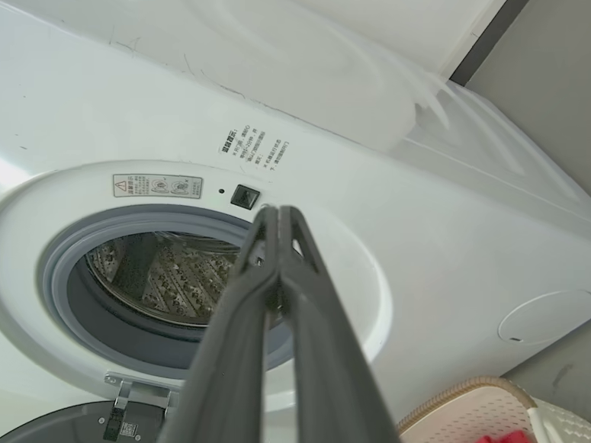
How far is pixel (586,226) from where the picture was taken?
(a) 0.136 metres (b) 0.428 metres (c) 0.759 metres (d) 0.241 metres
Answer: (b) 0.428 metres
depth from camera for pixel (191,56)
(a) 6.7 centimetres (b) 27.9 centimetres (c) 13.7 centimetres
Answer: (b) 27.9 centimetres
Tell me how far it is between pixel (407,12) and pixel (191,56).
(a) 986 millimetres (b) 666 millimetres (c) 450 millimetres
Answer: (b) 666 millimetres
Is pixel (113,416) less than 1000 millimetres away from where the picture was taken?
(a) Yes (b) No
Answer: (a) Yes
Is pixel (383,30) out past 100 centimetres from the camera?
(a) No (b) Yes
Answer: (a) No
